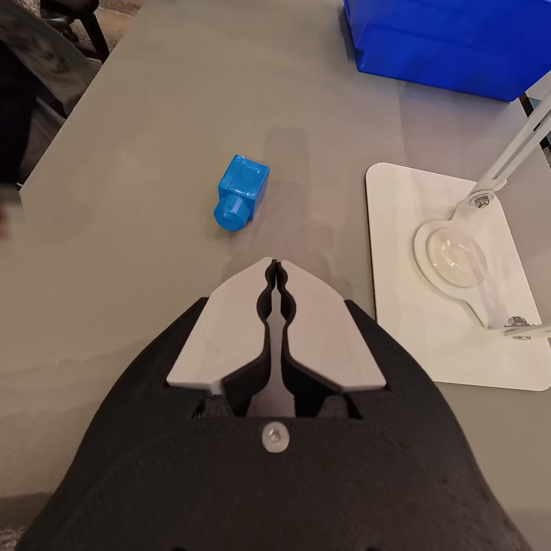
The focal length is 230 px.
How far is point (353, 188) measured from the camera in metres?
0.247

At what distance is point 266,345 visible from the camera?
0.076 meters

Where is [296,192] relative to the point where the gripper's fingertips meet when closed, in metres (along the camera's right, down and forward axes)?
(0.021, -0.075, 0.087)

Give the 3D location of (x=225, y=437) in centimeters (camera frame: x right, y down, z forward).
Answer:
(-1.1, 3.5, 5.0)

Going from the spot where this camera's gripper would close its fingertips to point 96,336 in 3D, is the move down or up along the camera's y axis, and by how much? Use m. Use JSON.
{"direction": "down", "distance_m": 0.049}

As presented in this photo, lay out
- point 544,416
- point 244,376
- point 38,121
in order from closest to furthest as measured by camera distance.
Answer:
point 244,376
point 544,416
point 38,121

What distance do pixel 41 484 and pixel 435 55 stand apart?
56.4 centimetres

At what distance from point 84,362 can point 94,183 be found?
147 millimetres

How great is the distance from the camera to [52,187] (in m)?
0.191

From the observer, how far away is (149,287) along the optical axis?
0.176 metres

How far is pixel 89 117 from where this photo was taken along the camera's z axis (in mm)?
223

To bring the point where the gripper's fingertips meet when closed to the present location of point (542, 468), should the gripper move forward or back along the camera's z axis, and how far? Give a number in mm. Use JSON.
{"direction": "forward", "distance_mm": 29}

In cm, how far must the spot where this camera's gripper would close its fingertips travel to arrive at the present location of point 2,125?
31.8

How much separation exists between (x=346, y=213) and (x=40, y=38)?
1.128ft

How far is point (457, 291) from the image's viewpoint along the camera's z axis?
0.691ft

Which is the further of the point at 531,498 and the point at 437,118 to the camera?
the point at 437,118

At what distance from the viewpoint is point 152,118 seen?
0.775ft

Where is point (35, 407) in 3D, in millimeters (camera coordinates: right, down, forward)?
(-144, 80, 139)

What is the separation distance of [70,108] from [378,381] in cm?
40.5

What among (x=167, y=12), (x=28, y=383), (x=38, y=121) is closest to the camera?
(x=28, y=383)

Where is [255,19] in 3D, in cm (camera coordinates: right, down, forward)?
(-2.8, -36.9, 33.4)

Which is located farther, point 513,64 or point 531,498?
point 513,64

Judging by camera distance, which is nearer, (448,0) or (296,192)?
(296,192)

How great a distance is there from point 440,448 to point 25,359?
0.716 ft

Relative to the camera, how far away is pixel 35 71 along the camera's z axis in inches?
9.59

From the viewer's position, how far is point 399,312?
0.199 meters

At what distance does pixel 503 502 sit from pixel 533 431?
0.202 feet
